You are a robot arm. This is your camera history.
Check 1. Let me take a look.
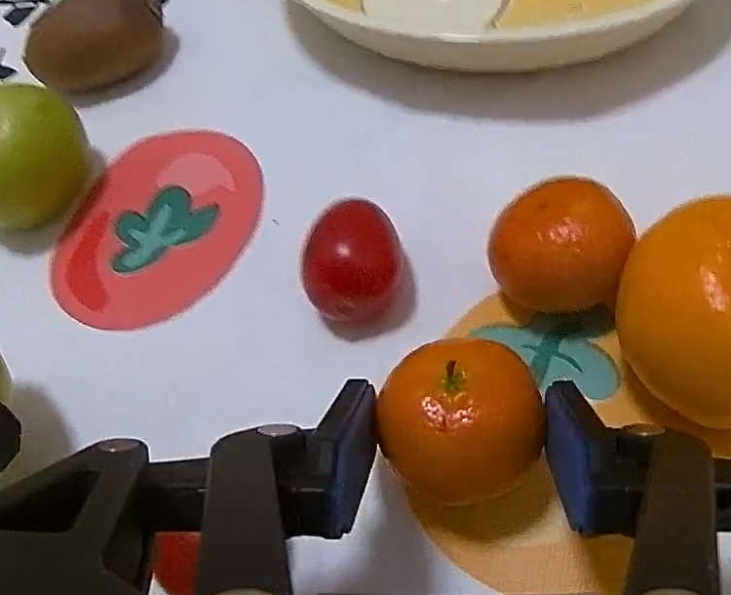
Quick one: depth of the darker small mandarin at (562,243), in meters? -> Roughly 0.178 metres from the viewpoint.
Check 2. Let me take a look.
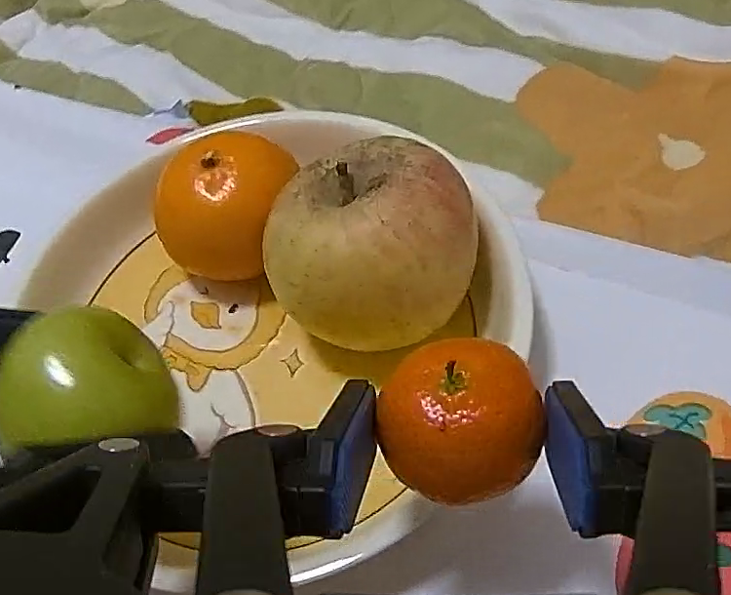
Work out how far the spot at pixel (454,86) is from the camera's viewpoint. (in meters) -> Roughly 0.605 metres from the viewpoint.
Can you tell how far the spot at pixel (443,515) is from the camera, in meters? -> 0.228 metres.
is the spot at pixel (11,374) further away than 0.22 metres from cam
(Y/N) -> N
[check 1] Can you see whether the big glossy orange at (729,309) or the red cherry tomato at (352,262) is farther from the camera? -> The red cherry tomato is deeper.
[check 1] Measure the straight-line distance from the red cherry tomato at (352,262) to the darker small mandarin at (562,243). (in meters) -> roughly 0.054 metres
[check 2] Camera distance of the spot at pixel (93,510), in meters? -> That's 0.079 metres.
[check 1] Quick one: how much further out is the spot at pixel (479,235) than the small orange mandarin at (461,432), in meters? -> The spot at pixel (479,235) is 0.088 metres farther back.
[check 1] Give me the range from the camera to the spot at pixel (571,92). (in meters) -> The spot at pixel (571,92) sits about 0.240 metres away.
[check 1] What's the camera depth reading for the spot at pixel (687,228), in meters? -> Maybe 0.157 metres.
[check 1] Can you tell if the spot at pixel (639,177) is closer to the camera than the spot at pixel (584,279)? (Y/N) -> N
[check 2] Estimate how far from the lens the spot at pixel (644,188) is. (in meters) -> About 0.512 metres from the camera.
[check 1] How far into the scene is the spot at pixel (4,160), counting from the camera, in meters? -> Roughly 0.221 metres.
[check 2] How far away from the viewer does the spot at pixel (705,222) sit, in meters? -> Roughly 0.486 metres.
